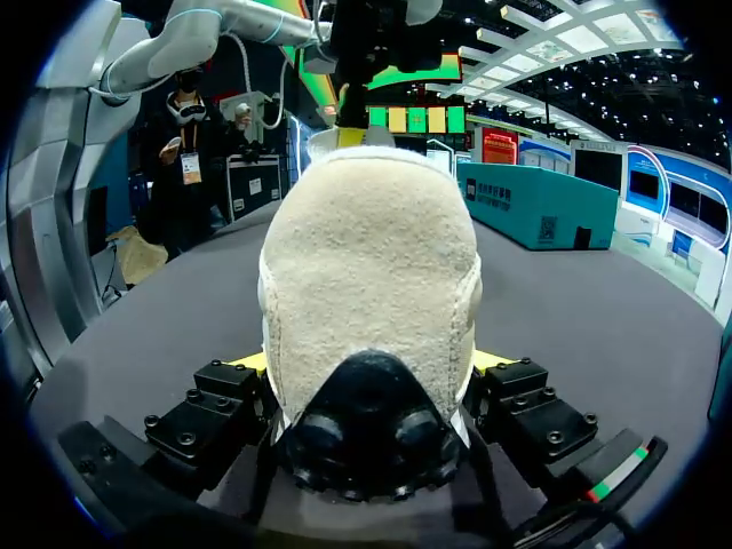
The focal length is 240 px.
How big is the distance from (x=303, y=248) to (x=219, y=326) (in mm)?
169

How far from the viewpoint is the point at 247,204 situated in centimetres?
201.2

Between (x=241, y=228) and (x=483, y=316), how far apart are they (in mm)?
507

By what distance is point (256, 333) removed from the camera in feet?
0.559

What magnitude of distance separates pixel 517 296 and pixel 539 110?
862.7 cm

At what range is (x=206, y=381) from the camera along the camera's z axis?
6.2 cm

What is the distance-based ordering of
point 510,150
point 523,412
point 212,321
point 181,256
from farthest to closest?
1. point 510,150
2. point 181,256
3. point 212,321
4. point 523,412

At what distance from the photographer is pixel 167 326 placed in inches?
6.37

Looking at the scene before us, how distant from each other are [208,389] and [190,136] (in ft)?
4.126

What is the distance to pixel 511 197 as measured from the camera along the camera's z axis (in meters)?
0.388

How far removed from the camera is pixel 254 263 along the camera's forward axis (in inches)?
11.95

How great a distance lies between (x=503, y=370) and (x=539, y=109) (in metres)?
8.749

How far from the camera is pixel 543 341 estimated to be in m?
0.150

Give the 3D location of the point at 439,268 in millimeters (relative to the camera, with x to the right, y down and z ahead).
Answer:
(18, 1, 62)

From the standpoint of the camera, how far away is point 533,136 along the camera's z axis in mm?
5571

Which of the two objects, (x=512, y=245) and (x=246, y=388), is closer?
(x=246, y=388)

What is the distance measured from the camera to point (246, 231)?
18.16 inches

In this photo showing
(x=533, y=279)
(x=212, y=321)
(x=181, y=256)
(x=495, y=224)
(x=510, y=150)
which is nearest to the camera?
(x=212, y=321)

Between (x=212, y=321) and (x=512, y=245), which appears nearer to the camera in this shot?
(x=212, y=321)

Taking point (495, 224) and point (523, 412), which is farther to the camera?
point (495, 224)

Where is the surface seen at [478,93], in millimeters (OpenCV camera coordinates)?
(3333, -5265, 5626)

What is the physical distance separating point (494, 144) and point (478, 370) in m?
7.573

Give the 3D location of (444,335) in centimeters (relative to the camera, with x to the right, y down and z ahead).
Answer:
(1.9, 1.9, 5.9)
